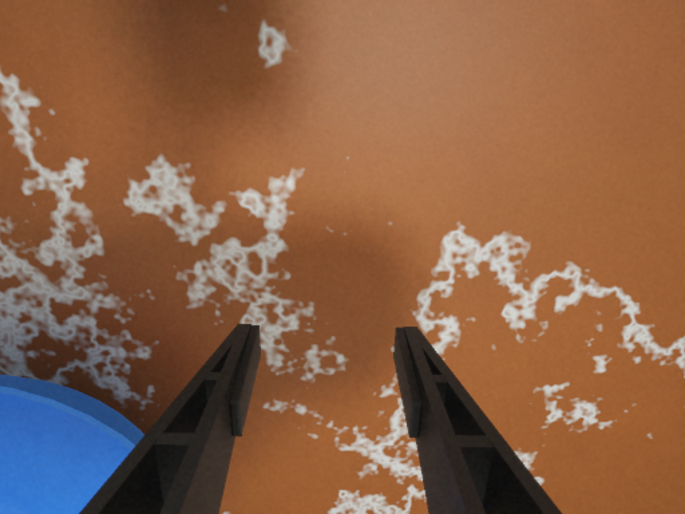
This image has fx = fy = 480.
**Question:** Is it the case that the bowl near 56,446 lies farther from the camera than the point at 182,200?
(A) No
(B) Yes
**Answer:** B

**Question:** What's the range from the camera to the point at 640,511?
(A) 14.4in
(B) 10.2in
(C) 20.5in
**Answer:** B

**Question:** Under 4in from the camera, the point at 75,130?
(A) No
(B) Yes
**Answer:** A

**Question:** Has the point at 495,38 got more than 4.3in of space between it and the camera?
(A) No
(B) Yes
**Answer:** B

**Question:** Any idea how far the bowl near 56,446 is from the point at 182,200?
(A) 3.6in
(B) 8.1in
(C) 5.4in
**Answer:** C

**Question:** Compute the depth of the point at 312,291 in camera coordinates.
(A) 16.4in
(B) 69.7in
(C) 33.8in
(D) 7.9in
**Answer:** D

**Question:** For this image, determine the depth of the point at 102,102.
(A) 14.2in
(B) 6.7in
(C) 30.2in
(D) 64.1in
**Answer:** B

